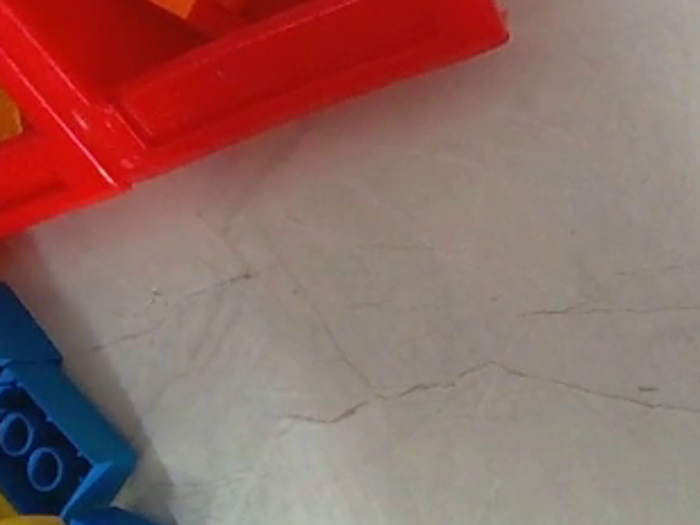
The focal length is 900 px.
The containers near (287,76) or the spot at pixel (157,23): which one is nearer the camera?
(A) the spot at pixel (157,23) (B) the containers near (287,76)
(B)
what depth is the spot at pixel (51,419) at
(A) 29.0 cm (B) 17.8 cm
(A)
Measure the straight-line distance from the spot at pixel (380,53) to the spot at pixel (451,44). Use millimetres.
18 mm
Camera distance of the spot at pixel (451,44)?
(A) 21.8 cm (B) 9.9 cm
(A)
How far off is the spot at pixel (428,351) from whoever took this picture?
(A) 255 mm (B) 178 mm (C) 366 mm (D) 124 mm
(A)
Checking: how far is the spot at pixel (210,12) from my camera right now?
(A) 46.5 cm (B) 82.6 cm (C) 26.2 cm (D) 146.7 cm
(C)
